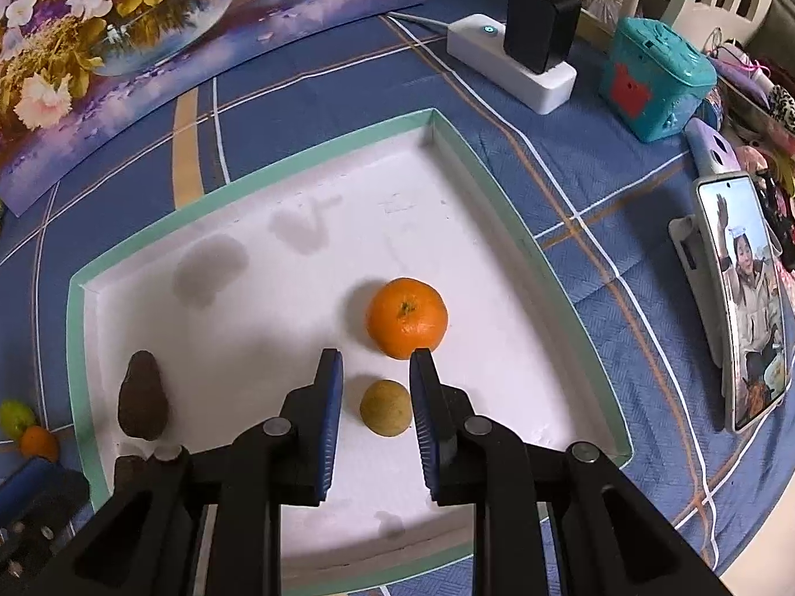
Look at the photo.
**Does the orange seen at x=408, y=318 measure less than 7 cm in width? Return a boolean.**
True

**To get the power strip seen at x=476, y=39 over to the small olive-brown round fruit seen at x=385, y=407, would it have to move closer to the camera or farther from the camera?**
closer

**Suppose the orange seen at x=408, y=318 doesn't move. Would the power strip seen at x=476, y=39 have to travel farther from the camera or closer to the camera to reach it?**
closer

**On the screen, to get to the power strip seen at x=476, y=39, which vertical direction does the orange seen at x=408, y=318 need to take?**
up

